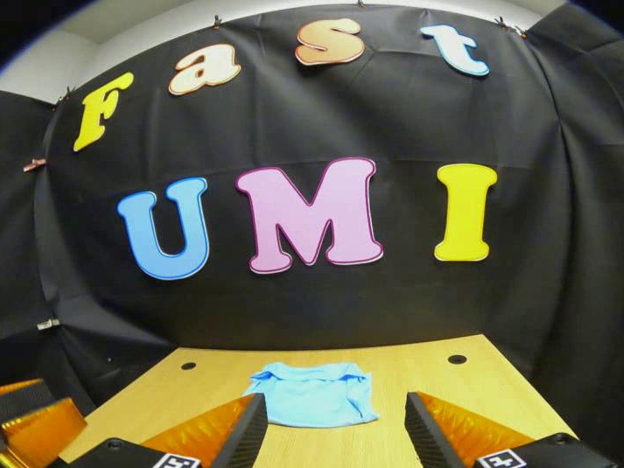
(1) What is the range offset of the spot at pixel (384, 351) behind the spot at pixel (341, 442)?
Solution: 376mm
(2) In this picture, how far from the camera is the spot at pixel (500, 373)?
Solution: 485mm
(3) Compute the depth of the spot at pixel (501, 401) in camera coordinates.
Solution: 378mm
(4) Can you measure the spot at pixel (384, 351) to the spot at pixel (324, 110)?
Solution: 791mm
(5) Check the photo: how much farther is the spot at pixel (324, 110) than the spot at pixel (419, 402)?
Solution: 559mm
